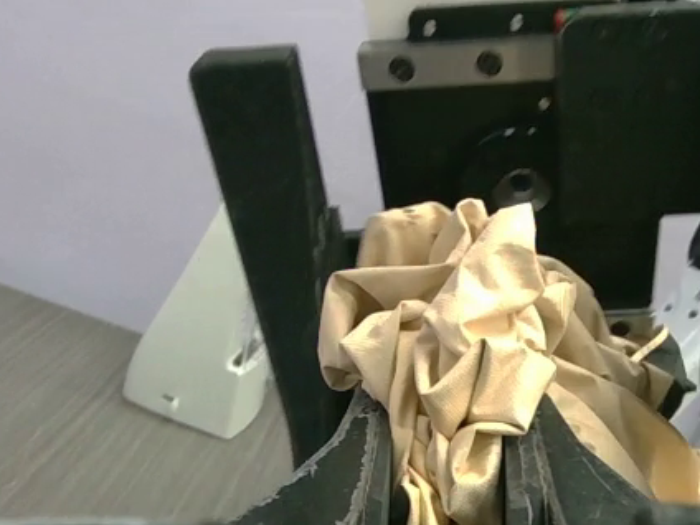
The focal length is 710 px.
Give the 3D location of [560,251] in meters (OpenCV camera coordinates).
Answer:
(0.056, -0.003, 0.182)

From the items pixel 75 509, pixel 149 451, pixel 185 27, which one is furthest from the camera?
pixel 185 27

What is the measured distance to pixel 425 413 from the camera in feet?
0.366

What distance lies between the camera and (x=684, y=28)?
14.1 centimetres

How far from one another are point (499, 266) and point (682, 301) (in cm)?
39.0

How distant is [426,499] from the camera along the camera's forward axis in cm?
10.1

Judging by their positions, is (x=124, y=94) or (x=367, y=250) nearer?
(x=367, y=250)

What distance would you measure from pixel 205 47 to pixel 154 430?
1.151 ft

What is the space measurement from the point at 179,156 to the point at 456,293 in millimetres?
662

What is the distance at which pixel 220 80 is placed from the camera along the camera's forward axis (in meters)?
0.151

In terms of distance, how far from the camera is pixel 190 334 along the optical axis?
631 millimetres

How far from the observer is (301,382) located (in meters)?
0.153

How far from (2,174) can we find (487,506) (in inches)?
30.92

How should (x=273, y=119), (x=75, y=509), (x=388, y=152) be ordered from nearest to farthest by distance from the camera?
(x=273, y=119), (x=388, y=152), (x=75, y=509)

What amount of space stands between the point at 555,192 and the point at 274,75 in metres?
0.073

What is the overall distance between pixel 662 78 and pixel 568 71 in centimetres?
2.1

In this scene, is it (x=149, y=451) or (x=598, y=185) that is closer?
(x=598, y=185)

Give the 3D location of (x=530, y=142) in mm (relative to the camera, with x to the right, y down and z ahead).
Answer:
(45, -30, 173)

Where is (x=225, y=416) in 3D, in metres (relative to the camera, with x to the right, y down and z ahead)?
(-0.105, 0.135, 0.639)

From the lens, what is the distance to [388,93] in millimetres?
170

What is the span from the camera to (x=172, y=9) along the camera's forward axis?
702 mm

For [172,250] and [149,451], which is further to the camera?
[172,250]

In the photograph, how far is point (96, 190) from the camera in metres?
0.773
